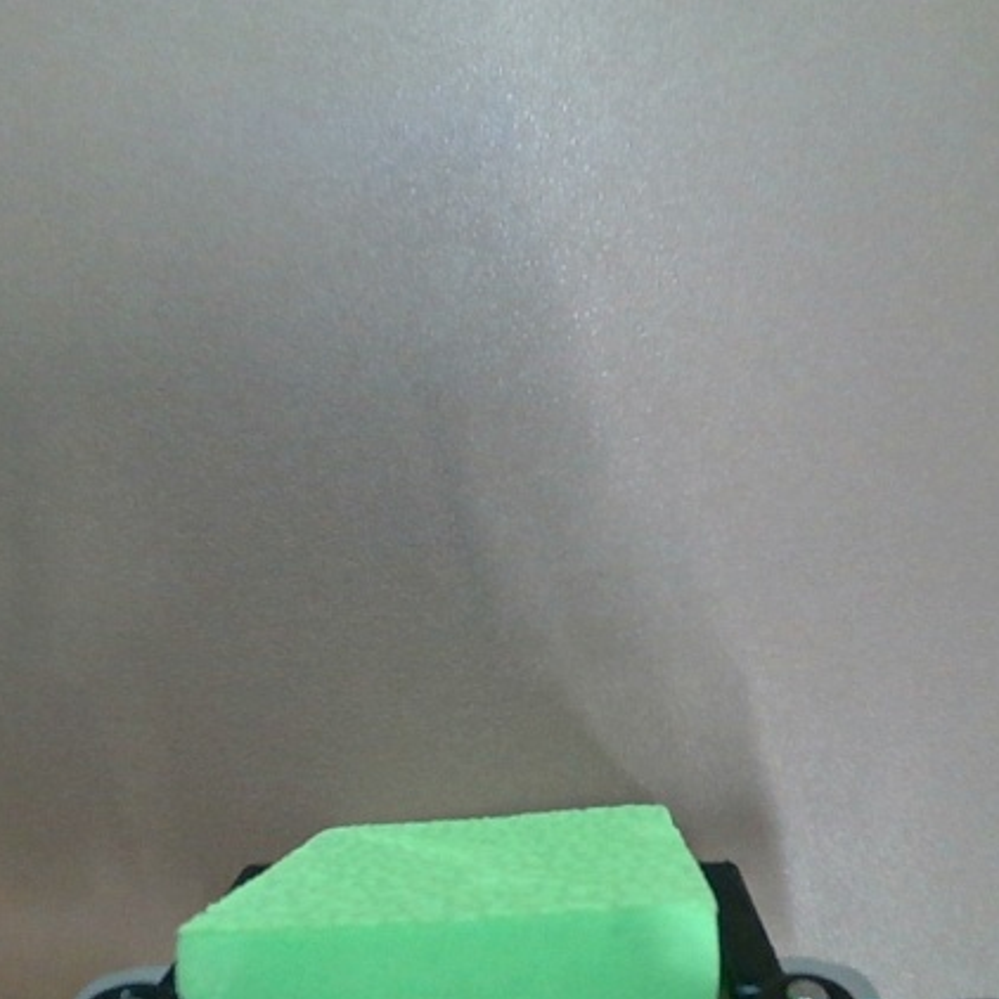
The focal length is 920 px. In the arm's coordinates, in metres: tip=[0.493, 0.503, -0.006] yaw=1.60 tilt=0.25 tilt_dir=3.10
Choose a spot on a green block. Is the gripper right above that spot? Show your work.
Green block: at (448, 967)
Where the gripper would land: (494, 900)
Offset right in the picture ~ -0.002 m
Offset up in the picture ~ 0.007 m (measured in the arm's xy plane; from this camera angle, the point appears below the landing spot)
Picture right, in the arm's axes = (cos(yaw), sin(yaw)) = (cos(1.60), sin(1.60)) = (-0.029, 1.000)
Picture up, in the arm's axes = (-sin(yaw), cos(yaw)) = (-1.000, -0.029)
Move = offset right * picture right + offset up * picture up = -0.002 * (-0.029, 1.000) + 0.007 * (-1.000, -0.029) = (-0.007, -0.002) m
New position = tip + move = (0.493, 0.503) + (-0.007, -0.002) = (0.486, 0.501) m
Distance to move = sqrt((-0.007)**2 + (-0.002)**2) = 0.007 m
Lined up (within 0.02 m)? 0.007 < 0.02, so yes
